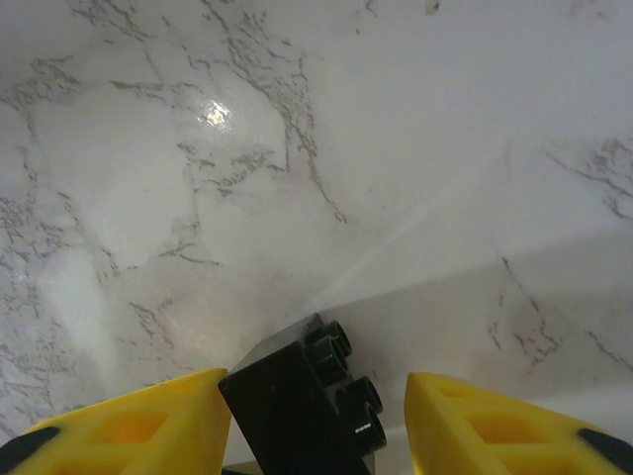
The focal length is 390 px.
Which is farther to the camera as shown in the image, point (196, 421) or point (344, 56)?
point (344, 56)

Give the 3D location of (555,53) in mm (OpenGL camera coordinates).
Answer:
(60, 47, -97)

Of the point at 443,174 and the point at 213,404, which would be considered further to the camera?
the point at 443,174

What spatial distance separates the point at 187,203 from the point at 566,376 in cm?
11.1

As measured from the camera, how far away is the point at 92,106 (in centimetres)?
11.5

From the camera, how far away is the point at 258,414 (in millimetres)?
76

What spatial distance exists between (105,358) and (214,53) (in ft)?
0.310

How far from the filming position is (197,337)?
0.111 meters

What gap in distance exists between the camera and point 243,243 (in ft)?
0.357

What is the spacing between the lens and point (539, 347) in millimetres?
98

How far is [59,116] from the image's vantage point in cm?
11.7

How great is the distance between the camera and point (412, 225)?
4.03 inches

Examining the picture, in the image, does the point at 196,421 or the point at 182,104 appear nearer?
the point at 196,421

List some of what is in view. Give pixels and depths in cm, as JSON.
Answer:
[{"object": "small black studded plastic brick", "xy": [296, 397], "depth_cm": 7.5}]

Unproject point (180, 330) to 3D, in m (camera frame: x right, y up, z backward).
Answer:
(-0.039, -0.026, -0.112)

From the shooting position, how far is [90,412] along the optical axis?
2.73 inches

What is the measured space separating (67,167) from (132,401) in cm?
7.8

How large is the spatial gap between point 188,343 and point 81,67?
0.088 meters
